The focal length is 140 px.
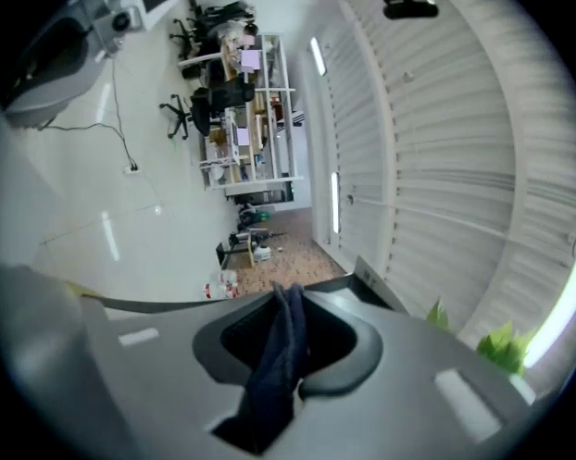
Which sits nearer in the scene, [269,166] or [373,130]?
[373,130]

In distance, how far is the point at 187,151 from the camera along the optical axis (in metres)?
1.782

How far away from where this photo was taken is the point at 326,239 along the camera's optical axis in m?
3.833

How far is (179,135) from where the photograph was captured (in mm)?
1479

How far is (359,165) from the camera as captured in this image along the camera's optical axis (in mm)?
2235

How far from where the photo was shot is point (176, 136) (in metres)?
1.413

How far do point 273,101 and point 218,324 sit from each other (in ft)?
11.359

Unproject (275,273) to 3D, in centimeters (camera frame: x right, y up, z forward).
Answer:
(-24.8, -86.2, 268.1)

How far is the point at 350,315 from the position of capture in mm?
62

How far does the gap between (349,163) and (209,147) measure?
2.794 metres

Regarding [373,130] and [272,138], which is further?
[272,138]

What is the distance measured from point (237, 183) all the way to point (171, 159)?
1357 millimetres

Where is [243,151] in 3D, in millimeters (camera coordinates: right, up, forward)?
(-861, 1498, 2367)

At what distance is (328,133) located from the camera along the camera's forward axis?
8.838 feet

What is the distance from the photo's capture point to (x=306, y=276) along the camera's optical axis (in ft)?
8.267

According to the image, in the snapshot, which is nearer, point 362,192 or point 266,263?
point 362,192

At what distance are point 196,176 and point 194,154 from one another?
40.6 centimetres

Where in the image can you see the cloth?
(271, 369)
